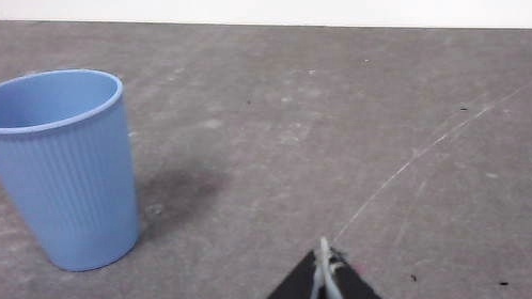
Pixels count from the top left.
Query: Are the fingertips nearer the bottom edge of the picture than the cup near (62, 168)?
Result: Yes.
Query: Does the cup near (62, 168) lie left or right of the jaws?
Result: Left.
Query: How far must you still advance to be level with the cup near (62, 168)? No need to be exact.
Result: 12 centimeters.
